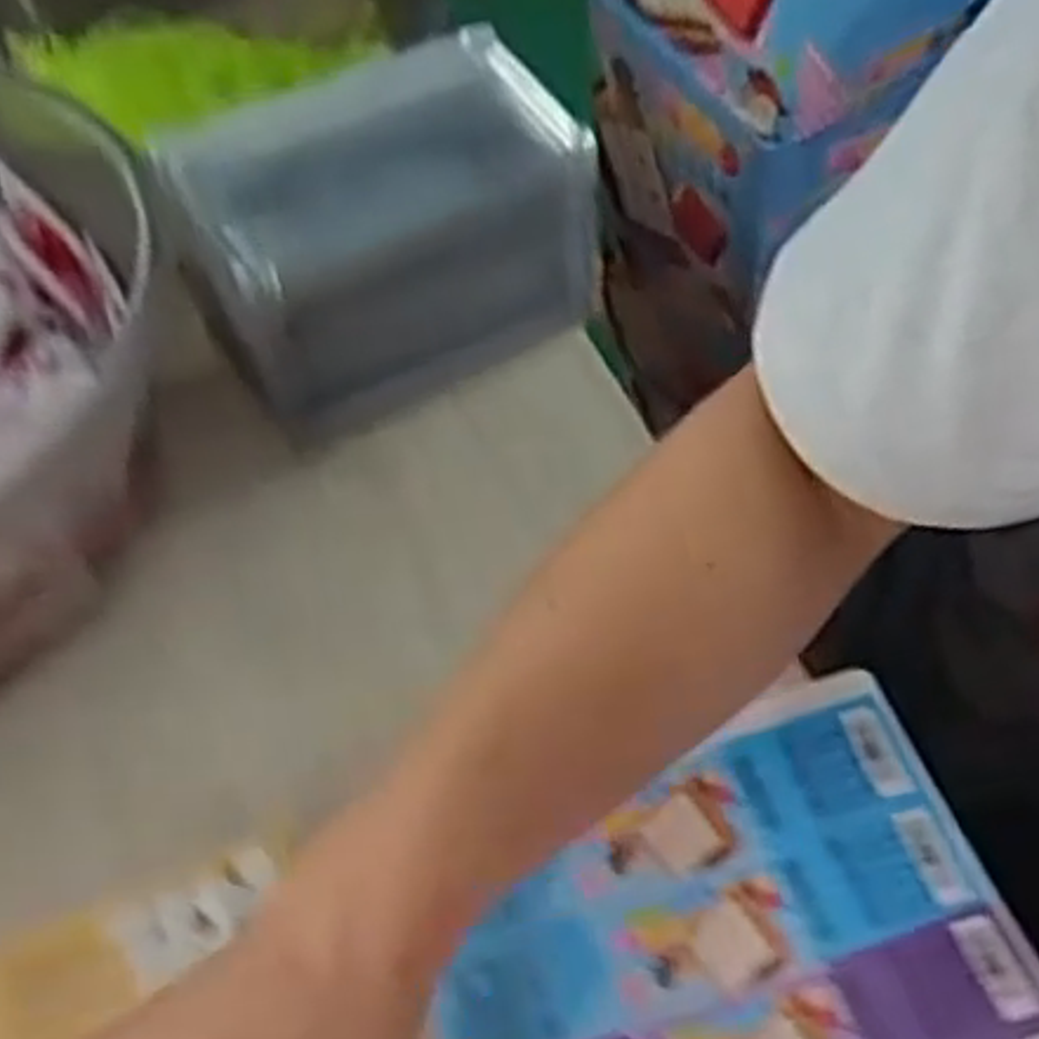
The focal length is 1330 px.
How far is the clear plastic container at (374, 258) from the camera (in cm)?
50.6
